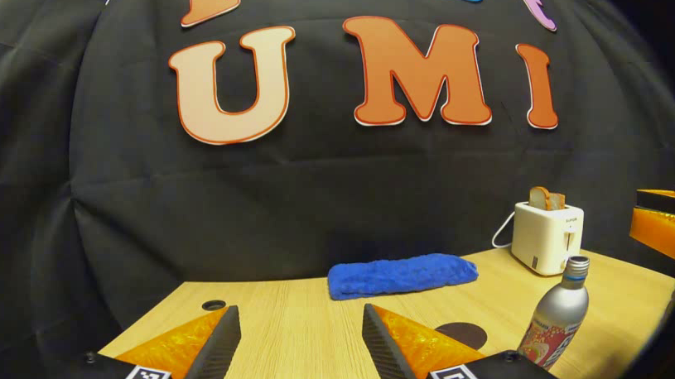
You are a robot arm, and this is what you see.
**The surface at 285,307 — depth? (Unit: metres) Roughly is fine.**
0.50

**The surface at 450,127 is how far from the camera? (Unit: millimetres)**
567

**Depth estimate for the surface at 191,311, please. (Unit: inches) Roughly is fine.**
18

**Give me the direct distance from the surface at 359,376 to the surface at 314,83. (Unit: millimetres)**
620

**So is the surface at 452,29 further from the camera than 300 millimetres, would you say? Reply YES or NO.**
YES

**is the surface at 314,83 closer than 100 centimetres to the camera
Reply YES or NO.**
YES

